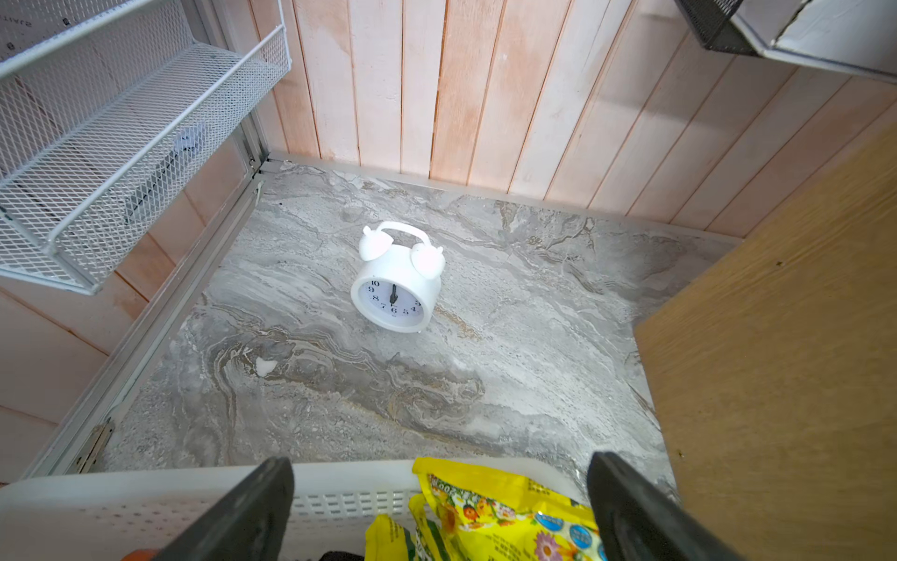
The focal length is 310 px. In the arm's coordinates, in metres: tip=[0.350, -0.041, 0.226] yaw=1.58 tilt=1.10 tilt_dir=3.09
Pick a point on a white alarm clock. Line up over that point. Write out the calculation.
White alarm clock: at (396, 286)
Where the gripper would land: (420, 495)
Offset right in the image ≈ -0.028 m
Offset up in the image ≈ 0.165 m
Image right, in the arm's axes = (cos(yaw), sin(yaw)) = (cos(1.58), sin(1.58)) = (-0.009, 1.000)
Image up, in the arm's axes = (-sin(yaw), cos(yaw)) = (-1.000, -0.009)
Move = offset right × image right + offset up × image up = -0.028 × (-0.009, 1.000) + 0.165 × (-1.000, -0.009) = (-0.165, -0.029) m
Target = tip + move = (0.350, -0.041) + (-0.165, -0.029) = (0.185, -0.070) m
Distance to move = √((-0.165)² + (-0.029)²) = 0.168 m
Lined up before moving (within 0.02 m)? 0.168 ≥ 0.02, so no
